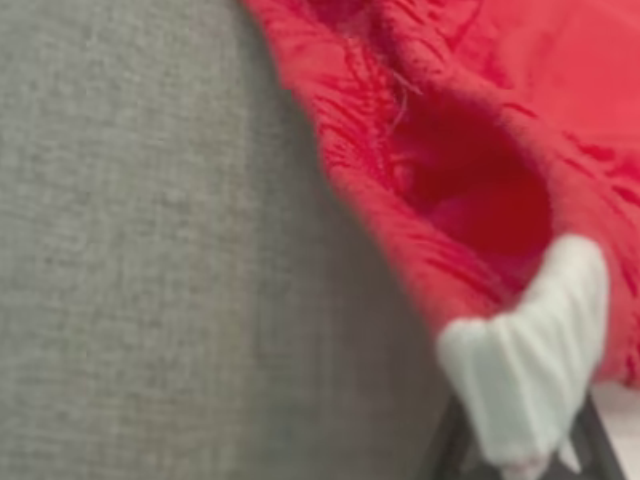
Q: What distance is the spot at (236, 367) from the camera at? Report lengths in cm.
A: About 13.8 cm.
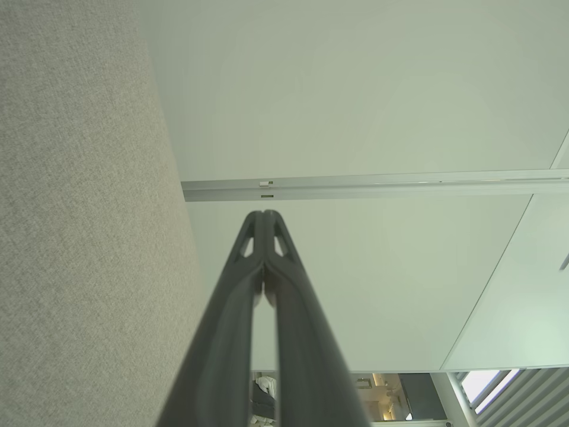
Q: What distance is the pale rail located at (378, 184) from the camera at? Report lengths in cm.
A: About 77.6 cm.
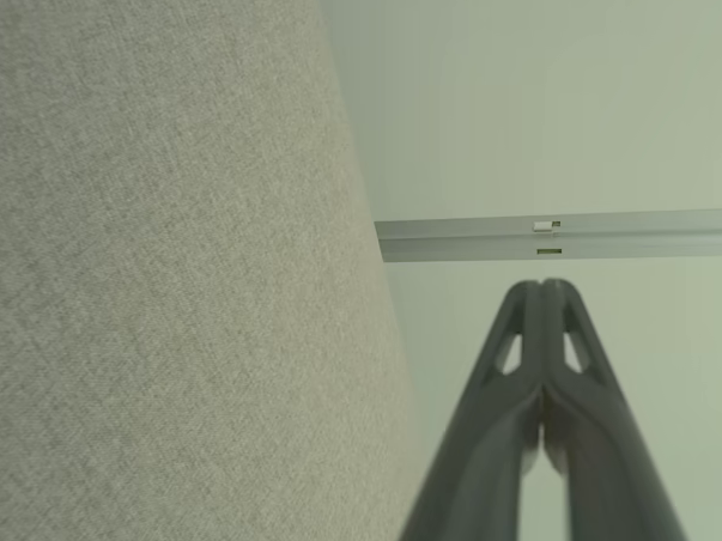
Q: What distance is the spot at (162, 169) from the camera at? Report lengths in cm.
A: About 23.6 cm.
